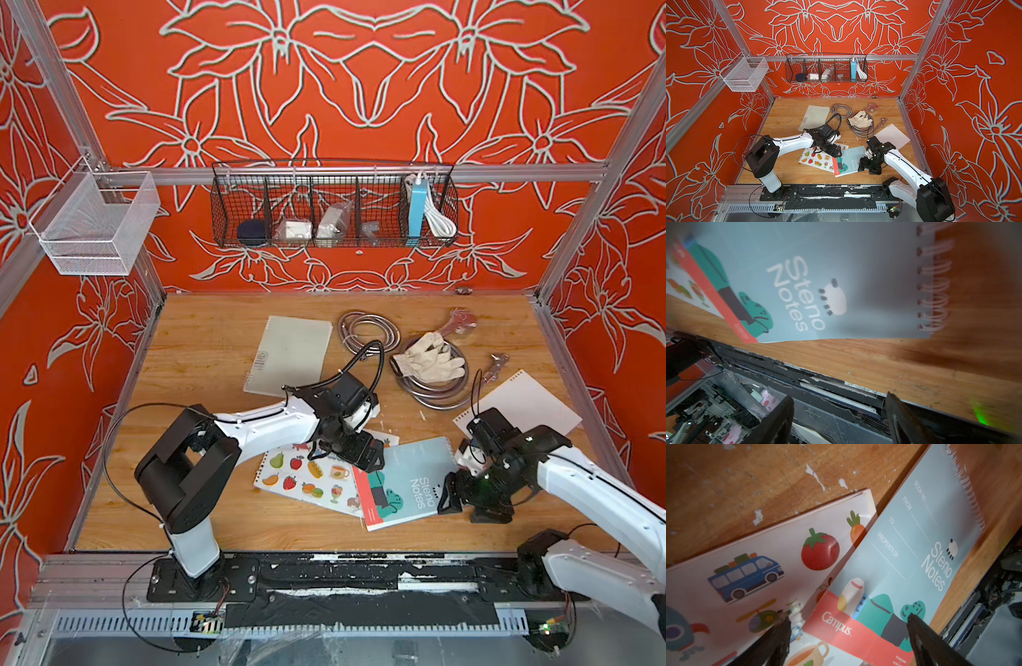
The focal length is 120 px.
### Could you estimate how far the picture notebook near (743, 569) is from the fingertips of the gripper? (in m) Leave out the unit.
0.083

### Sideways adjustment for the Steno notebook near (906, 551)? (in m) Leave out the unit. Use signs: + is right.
0.069

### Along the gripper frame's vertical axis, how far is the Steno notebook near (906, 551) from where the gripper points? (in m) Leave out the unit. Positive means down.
-0.026

